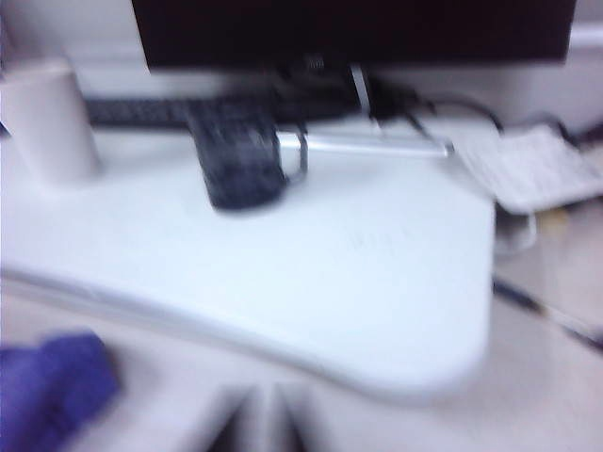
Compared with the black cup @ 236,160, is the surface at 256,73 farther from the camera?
yep
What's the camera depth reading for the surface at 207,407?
roughly 10.5 in
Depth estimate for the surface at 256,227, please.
roughly 14.6 in
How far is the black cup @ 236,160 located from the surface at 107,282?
roughly 5.5 in
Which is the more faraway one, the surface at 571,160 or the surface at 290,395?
the surface at 571,160
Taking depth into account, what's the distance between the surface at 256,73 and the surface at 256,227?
roughly 16.0 in
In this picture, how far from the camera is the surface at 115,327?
roughly 13.3 in
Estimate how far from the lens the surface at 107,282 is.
roughly 12.5 in
